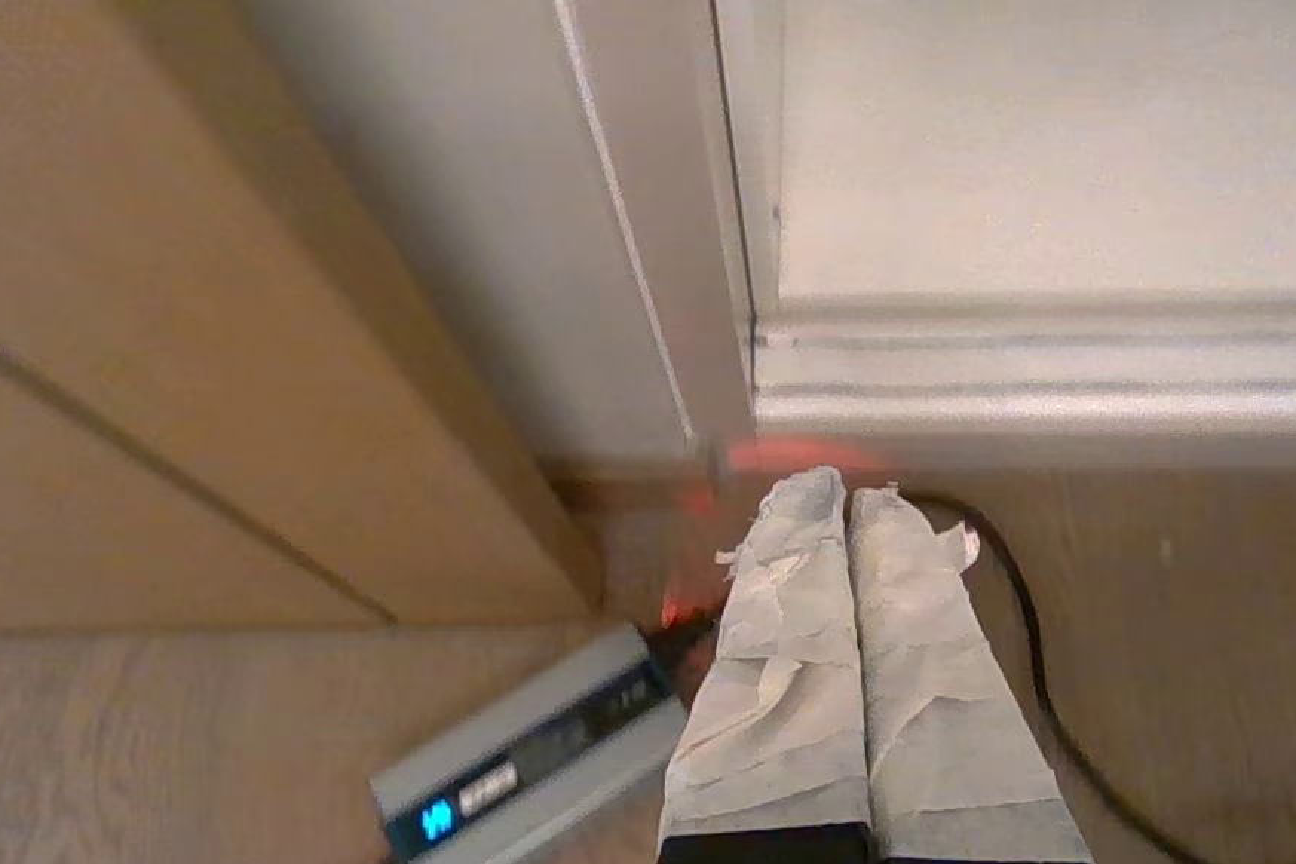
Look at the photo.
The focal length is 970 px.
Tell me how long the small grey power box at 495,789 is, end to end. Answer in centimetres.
22 centimetres or so.
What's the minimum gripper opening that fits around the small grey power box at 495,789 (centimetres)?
Approximately 10 centimetres.
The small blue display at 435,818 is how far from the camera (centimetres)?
Roughly 66 centimetres from the viewpoint.
